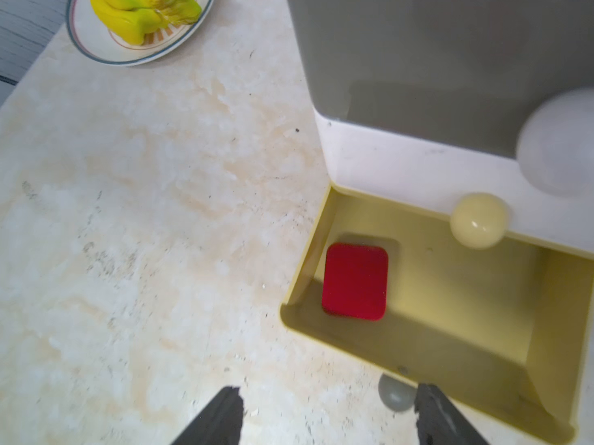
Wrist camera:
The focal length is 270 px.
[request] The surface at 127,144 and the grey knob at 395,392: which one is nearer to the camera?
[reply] grey knob at 395,392
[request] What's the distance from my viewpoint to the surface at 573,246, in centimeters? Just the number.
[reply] 13.5
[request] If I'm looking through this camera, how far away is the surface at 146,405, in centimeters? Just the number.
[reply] 26.4
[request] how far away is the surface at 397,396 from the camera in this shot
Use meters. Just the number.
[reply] 0.183
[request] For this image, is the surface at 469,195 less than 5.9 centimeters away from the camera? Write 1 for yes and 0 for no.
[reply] 0
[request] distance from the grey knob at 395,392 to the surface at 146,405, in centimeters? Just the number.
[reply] 22.7
